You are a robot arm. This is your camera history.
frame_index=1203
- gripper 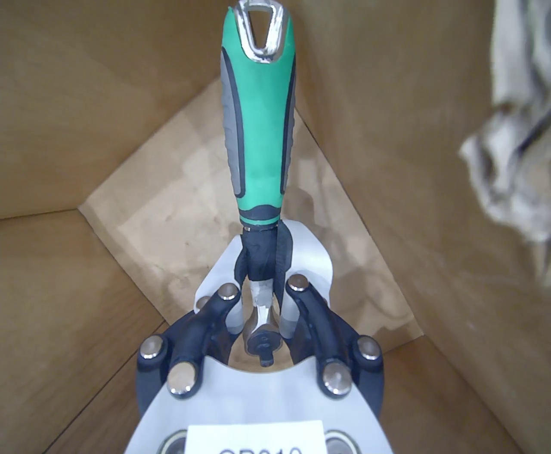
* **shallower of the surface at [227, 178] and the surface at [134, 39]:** surface at [134, 39]
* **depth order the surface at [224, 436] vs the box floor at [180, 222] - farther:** box floor at [180, 222]
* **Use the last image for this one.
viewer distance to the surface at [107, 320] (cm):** 18.2
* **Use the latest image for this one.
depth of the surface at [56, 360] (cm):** 13.9
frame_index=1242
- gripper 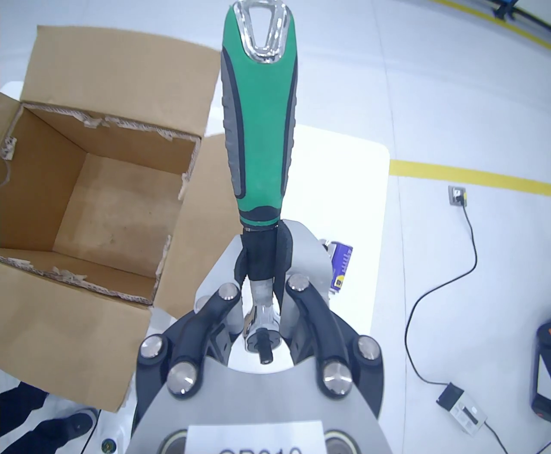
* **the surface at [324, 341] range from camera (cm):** 6.5
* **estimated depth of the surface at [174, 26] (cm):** 123.6
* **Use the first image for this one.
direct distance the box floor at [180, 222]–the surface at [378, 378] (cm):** 17.7
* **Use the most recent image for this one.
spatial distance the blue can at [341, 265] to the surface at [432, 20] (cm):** 234.9
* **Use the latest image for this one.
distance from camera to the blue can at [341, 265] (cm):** 39.1
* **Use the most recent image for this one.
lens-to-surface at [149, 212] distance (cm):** 41.9
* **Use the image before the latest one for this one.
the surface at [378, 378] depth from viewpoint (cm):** 6.2
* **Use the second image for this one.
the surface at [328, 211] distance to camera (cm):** 45.2
